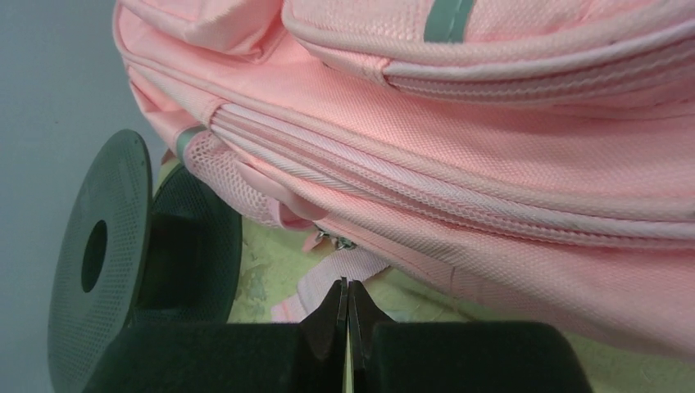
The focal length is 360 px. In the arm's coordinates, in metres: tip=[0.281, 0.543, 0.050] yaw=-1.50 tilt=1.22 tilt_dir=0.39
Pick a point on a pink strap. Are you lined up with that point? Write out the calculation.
Pink strap: at (356, 264)
Where the gripper would land if it went straight down: (391, 294)
Gap right in the picture ~ -0.020 m
Gap up in the picture ~ 0.017 m
Picture right, in the arm's axes = (cos(yaw), sin(yaw)) = (cos(-1.50), sin(-1.50)) = (0.071, -0.997)
Picture up, in the arm's axes = (-sin(yaw), cos(yaw)) = (0.997, 0.071)
Move = gap right * picture right + gap up * picture up = -0.020 * (0.071, -0.997) + 0.017 * (0.997, 0.071) = (0.016, 0.021) m
Goal = tip + move = (0.281, 0.543) + (0.016, 0.021) = (0.297, 0.564) m
Length of the move = sqrt(0.016**2 + 0.021**2) = 0.026 m
Lined up (within 0.02 m)? 0.026 >= 0.02, so no
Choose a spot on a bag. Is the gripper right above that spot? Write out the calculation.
Bag: at (464, 130)
Where the gripper would land if it went straight down: (391, 294)
Gap right in the picture ~ 0.073 m
Gap up in the picture ~ 0.025 m
Picture right, in the arm's axes = (cos(yaw), sin(yaw)) = (cos(-1.50), sin(-1.50)) = (0.071, -0.997)
Picture up, in the arm's axes = (-sin(yaw), cos(yaw)) = (0.997, 0.071)
Move = gap right * picture right + gap up * picture up = 0.073 * (0.071, -0.997) + 0.025 * (0.997, 0.071) = (0.030, -0.071) m
Goal = tip + move = (0.281, 0.543) + (0.030, -0.071) = (0.311, 0.472) m
Length of the move = sqrt(0.030**2 + (-0.071)**2) = 0.077 m
Lined up (within 0.02 m)? 0.077 >= 0.02, so no
